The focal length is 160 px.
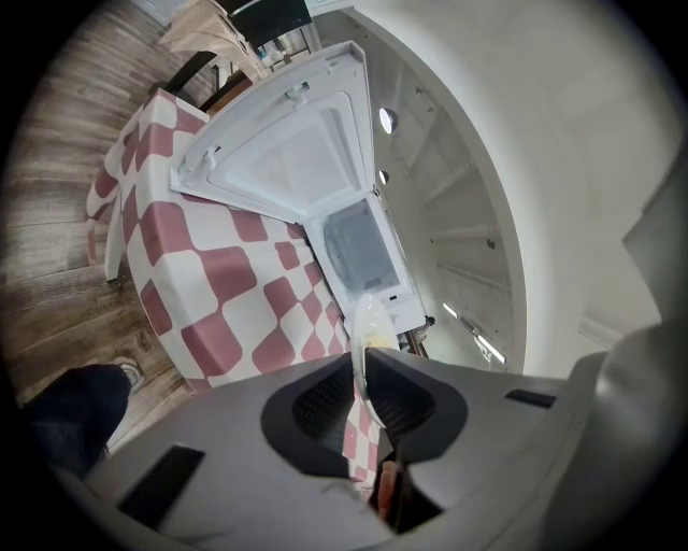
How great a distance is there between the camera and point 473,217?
2555 mm

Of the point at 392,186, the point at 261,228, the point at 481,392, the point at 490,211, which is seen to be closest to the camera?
the point at 481,392

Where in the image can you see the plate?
[363, 342]

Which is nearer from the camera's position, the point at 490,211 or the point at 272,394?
the point at 272,394

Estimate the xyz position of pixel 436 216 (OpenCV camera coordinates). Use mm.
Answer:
(2141, -1398, 3754)

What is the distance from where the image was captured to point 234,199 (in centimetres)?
21.3

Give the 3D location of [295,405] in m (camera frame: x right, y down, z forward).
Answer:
(-0.023, 0.053, 0.052)

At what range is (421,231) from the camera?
14.591ft

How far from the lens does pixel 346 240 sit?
0.709 m

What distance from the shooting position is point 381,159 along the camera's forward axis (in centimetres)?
407.6

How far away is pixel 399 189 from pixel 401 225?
1.021 metres

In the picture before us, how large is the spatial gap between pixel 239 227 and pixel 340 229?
0.495 m

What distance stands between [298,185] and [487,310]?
431.3cm

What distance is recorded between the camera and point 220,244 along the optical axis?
0.192 m

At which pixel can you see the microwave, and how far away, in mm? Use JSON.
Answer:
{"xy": [360, 249], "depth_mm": 714}

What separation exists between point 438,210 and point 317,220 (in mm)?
4027

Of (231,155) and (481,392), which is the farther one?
(231,155)

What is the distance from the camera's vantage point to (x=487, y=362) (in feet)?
10.601

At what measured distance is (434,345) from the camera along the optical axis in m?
4.454
